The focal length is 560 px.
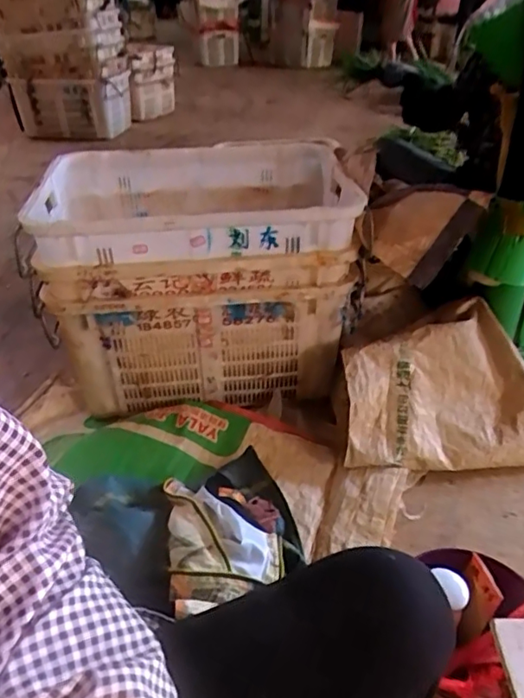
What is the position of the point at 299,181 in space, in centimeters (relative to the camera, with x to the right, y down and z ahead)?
(9.1, -40.4, 134.6)

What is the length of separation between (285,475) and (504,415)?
542 mm

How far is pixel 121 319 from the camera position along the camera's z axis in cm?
115.8

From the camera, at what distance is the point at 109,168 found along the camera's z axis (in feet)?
4.65

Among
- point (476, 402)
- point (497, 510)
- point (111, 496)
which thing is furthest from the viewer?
point (476, 402)

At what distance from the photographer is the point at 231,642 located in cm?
45.8

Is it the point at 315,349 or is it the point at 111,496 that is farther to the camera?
the point at 315,349

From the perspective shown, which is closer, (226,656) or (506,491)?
(226,656)

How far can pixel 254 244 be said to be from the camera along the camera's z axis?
1076mm

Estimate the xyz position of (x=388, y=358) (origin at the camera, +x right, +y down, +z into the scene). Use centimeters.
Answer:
(28.1, 2.0, 123.5)

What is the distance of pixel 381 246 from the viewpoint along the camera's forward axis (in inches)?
45.05

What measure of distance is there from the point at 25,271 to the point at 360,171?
713 millimetres

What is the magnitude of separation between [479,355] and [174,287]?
732 millimetres

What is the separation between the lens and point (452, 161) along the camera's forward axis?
1.82 m

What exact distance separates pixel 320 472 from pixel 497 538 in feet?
1.22

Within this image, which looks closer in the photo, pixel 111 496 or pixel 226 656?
pixel 226 656

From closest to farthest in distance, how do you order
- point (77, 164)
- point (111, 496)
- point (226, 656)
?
point (226, 656) < point (111, 496) < point (77, 164)

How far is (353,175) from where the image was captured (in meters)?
1.23

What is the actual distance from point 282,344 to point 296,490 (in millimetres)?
325

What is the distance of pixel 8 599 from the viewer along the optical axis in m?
0.35

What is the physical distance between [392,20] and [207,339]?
1.61 m

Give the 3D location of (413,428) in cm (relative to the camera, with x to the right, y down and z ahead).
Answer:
(33.3, 17.6, 122.4)

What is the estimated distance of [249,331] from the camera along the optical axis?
1.24 metres
